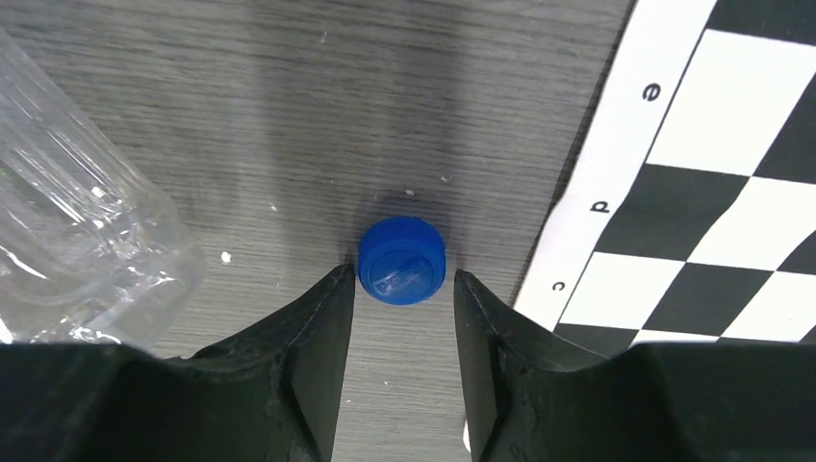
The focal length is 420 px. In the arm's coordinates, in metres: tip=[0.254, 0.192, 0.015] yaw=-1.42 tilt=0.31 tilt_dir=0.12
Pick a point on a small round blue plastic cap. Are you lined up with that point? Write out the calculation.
Small round blue plastic cap: pixel (400, 265)
Where the gripper would land: (401, 279)
Error right in the image ≈ 0.000 m
Error up in the image ≈ 0.011 m
Image right, in the arm's axes = (cos(yaw), sin(yaw)) = (cos(-1.42), sin(-1.42)) = (0.150, -0.989)
Image up, in the arm's axes = (-sin(yaw), cos(yaw)) = (0.989, 0.150)
Move = error right × image right + error up × image up = 0.000 × (0.150, -0.989) + 0.011 × (0.989, 0.150) = (0.011, 0.002) m
New position = tip + move = (0.254, 0.192) + (0.011, 0.002) = (0.265, 0.194) m
Distance to move = √(0.011² + 0.002²) = 0.011 m
Lined up (within 0.02 m)? 0.011 < 0.02, so yes
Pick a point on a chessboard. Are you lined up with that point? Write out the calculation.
Chessboard: pixel (675, 254)
Where the gripper would land: (401, 279)
Error right in the image ≈ 0.099 m
Error up in the image ≈ 0.007 m
Image right, in the arm's axes = (cos(yaw), sin(yaw)) = (cos(-1.42), sin(-1.42)) = (0.150, -0.989)
Image up, in the arm's axes = (-sin(yaw), cos(yaw)) = (0.989, 0.150)
Move = error right × image right + error up × image up = 0.099 × (0.150, -0.989) + 0.007 × (0.989, 0.150) = (0.022, -0.097) m
New position = tip + move = (0.254, 0.192) + (0.022, -0.097) = (0.276, 0.095) m
Distance to move = √(0.022² + (-0.097)²) = 0.099 m
Lined up (within 0.02 m)? 0.099 ≥ 0.02, so no
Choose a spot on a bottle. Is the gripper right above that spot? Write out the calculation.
Bottle: pixel (103, 264)
Where the gripper would land: (401, 279)
Error right in the image ≈ -0.109 m
Error up in the image ≈ 0.004 m
Image right, in the arm's axes = (cos(yaw), sin(yaw)) = (cos(-1.42), sin(-1.42)) = (0.150, -0.989)
Image up, in the arm's axes = (-sin(yaw), cos(yaw)) = (0.989, 0.150)
Move = error right × image right + error up × image up = -0.109 × (0.150, -0.989) + 0.004 × (0.989, 0.150) = (-0.012, 0.108) m
New position = tip + move = (0.254, 0.192) + (-0.012, 0.108) = (0.242, 0.300) m
Distance to move = √((-0.012)² + 0.108²) = 0.109 m
Lined up (within 0.02 m)? 0.109 ≥ 0.02, so no
